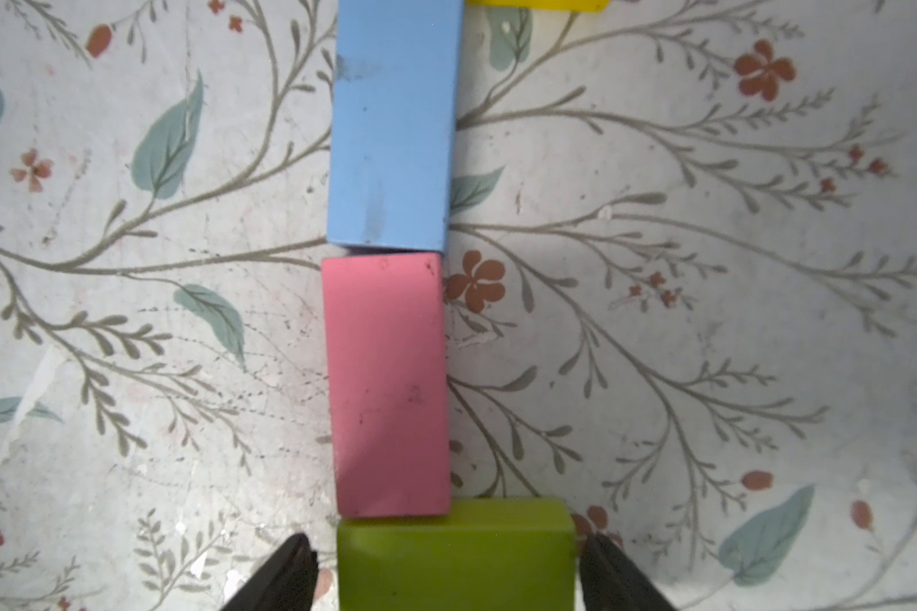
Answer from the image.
Operator: What's the distance from the claw tips to the blue block at (391, 126)?
Robot: 0.097 m
Operator: Where does the pink block at (387, 385) sit laterally compared with the fingertips?
Robot: 0.016 m to the left
Operator: Range to the lime green block at (455, 571)?
Robot: 0.097 m
Operator: Aligning with the lime green block at (455, 571). Lateral correction? Vertical correction?
Robot: 0.000 m to the right and 0.005 m down
Operator: What's the remaining forward stroke to the pink block at (387, 385)?
Robot: 0.016 m
Operator: Per the end effector's camera, does it need to go up or down to point at the pink block at (387, 385)?
Robot: up
